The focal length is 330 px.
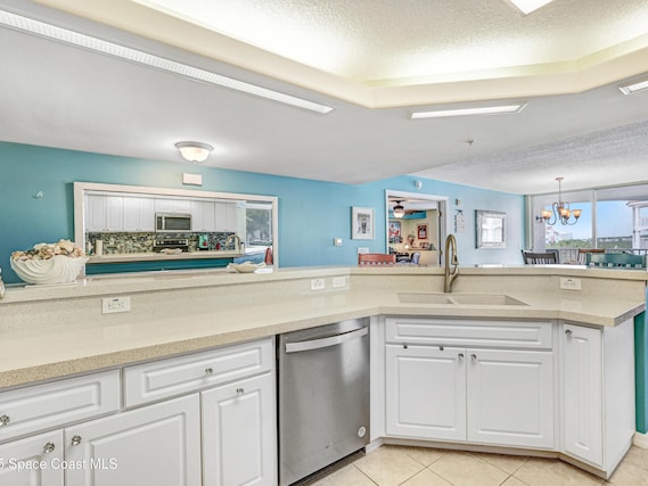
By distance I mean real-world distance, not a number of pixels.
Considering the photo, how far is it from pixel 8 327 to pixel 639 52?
10.9 feet

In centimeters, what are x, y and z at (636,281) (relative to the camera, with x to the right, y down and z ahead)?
(194, 24, 203)

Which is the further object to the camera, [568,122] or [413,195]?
[413,195]

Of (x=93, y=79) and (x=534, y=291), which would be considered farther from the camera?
(x=534, y=291)

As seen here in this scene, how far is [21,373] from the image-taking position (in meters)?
1.04

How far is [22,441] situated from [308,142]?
8.43ft

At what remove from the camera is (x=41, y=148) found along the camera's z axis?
3.10 meters

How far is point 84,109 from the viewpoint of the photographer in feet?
7.20

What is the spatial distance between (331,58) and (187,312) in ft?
5.73

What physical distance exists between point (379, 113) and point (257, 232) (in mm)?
2510

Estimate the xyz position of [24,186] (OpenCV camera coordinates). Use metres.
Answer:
(-2.73, -0.52, 3.03)

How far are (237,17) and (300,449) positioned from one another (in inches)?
88.1

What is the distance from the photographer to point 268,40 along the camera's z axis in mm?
1870

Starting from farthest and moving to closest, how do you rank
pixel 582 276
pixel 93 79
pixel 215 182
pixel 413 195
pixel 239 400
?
pixel 413 195, pixel 215 182, pixel 582 276, pixel 93 79, pixel 239 400

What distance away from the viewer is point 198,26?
1538 mm

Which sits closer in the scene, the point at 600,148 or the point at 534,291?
the point at 534,291

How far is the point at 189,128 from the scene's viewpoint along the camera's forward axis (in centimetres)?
256

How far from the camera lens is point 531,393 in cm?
186

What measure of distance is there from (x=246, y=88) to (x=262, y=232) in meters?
2.57

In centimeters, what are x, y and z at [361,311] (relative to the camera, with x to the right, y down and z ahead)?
(22, 40, 191)

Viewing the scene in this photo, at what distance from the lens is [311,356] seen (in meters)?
1.72

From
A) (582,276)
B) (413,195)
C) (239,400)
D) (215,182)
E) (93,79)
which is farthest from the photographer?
(413,195)

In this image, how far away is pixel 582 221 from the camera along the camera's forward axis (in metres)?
7.38
